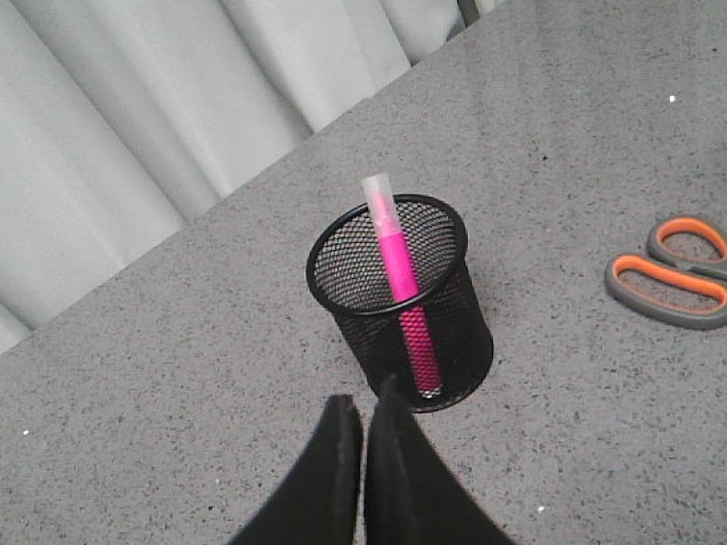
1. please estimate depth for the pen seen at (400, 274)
About 35.2 cm.
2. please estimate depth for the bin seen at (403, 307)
About 31.3 cm.
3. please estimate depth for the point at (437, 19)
About 71.0 cm.
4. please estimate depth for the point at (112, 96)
About 52.9 cm.
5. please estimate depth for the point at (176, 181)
About 59.2 cm.
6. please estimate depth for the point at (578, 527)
About 31.5 cm.
